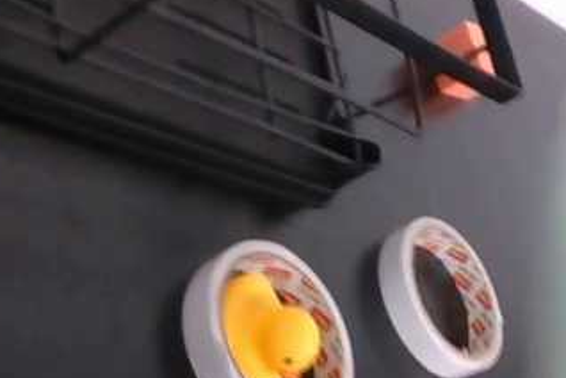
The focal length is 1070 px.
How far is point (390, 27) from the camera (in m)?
0.475
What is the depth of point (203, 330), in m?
0.473
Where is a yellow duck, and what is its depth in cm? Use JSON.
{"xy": [273, 337], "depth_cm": 48.1}
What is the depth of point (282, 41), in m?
0.611
